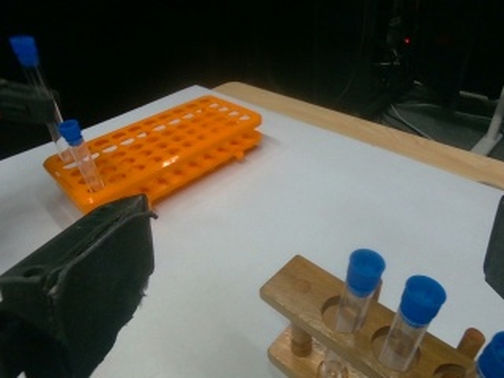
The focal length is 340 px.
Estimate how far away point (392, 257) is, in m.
0.317
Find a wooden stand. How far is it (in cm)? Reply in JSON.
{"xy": [303, 289], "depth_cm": 19.3}
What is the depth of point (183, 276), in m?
0.311
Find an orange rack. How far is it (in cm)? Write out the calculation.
Location: (170, 147)
Opposite edges: (67, 193), (260, 116)
Size in pixels = sqrt((260 - 67)**2 + (193 - 116)**2) = 208 px
Actual size ~ 24.0 cm
Distance from the camera = focal length * actual size / size in pixels = 340 * 24.0 / 208 = 39.2 cm
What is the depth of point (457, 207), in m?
0.367
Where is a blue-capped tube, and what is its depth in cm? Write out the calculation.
Location: (68, 128)
Opposite edges: (66, 122), (100, 190)
Size in pixels = sqrt((100 - 66)**2 + (190 - 122)**2) = 76 px
Actual size ~ 7.2 cm
Distance from the camera = focal length * actual size / size in pixels = 340 * 7.2 / 76 = 32.2 cm
